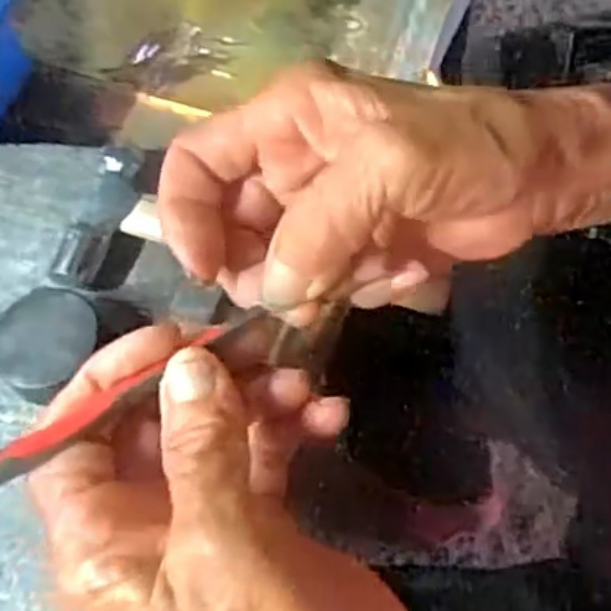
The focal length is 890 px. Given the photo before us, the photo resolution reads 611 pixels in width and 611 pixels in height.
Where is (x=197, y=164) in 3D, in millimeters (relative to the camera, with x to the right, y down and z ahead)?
(-31, -41, 258)

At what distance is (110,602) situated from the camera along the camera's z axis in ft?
0.722

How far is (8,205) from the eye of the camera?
38.2 centimetres

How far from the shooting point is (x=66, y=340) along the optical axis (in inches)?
13.20

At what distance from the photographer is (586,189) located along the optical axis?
264 mm

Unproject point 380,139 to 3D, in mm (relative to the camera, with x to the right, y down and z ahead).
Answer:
(20, -44, 228)

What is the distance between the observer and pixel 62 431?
0.242 metres

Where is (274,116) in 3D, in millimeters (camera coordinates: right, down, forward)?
(-9, -54, 251)

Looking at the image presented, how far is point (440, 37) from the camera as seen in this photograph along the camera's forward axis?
0.500 meters

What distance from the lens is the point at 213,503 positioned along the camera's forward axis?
0.709 feet

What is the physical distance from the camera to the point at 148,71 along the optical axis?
474 millimetres

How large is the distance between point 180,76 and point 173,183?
0.767ft

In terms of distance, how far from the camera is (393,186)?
227mm
